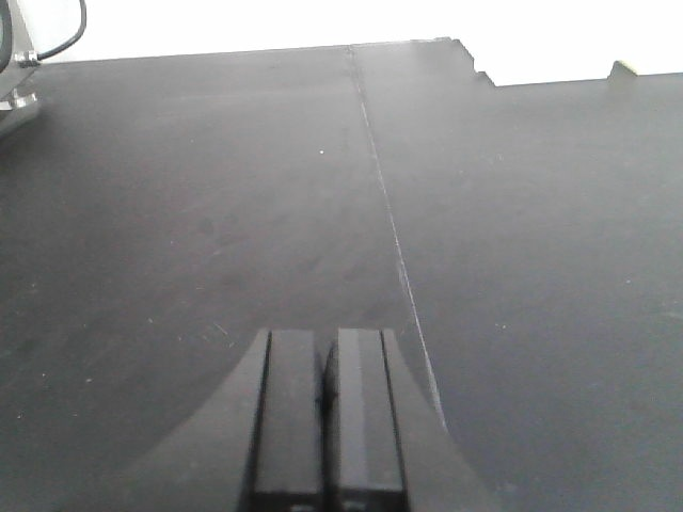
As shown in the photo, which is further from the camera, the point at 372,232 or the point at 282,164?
the point at 282,164

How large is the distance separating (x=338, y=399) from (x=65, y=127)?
1.925 ft

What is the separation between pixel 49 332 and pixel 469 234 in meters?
0.282

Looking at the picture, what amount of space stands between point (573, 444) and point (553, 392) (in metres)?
0.029

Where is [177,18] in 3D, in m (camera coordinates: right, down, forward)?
(-0.212, -0.299, 0.742)

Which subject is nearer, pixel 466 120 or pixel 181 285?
pixel 181 285

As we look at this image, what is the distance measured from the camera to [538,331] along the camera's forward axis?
30.0 cm

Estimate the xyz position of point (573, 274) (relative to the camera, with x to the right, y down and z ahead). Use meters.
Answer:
(0.156, 0.027, 0.338)

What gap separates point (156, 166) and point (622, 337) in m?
0.400

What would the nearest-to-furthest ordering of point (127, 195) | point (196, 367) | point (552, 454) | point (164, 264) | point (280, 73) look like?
point (552, 454) → point (196, 367) → point (164, 264) → point (127, 195) → point (280, 73)

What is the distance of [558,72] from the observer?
610 millimetres

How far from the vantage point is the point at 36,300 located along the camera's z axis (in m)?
0.346

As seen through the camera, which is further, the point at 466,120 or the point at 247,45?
the point at 247,45

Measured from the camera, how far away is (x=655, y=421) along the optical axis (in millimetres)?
251

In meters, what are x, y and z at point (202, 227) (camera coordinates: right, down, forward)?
(-0.098, -0.004, 0.408)

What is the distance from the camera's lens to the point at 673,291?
1.055 feet

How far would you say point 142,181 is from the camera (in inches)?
18.63

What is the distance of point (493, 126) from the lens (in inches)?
20.53

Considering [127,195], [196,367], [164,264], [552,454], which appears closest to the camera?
[552,454]

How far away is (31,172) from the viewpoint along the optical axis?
19.62 inches

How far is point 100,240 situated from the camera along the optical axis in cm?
40.1

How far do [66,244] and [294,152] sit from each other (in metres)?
0.214

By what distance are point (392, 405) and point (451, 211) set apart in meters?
0.331
